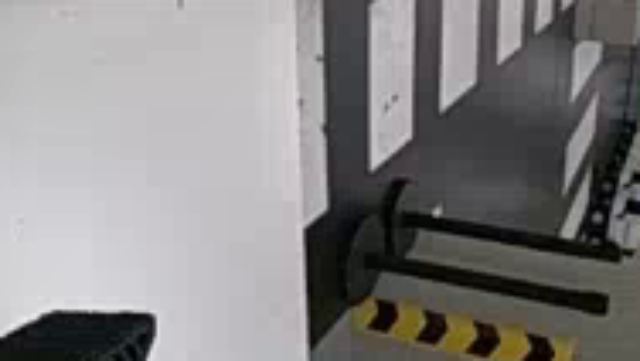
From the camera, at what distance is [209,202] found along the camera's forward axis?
0.55 m

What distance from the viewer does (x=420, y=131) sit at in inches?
122.82

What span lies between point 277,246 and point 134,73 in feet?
0.77

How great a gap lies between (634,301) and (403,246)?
0.93m

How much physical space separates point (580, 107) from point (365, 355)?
5.12 meters

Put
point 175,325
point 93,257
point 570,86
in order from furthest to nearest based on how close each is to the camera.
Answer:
point 570,86 > point 175,325 > point 93,257

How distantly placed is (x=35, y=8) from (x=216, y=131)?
0.571ft

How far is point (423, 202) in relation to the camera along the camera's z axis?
10.810ft

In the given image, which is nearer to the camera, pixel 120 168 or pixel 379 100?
pixel 120 168

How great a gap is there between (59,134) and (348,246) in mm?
2255

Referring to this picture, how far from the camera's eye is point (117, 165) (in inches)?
18.23

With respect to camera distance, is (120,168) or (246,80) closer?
(120,168)

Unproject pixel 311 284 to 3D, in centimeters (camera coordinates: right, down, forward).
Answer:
(-1.7, 32.8, 244.8)

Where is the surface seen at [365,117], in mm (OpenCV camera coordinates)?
(167, -224, 2598)

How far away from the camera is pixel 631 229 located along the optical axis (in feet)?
29.90

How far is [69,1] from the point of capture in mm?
405

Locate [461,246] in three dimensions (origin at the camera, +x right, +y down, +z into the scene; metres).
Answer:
(0.623, 0.289, 3.226)

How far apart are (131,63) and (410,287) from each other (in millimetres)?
2459

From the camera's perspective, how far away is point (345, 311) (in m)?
2.72

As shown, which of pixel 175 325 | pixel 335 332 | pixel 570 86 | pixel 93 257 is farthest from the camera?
pixel 570 86

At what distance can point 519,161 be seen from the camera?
4977 mm

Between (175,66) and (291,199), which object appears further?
(291,199)

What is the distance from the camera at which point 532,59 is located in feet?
15.95
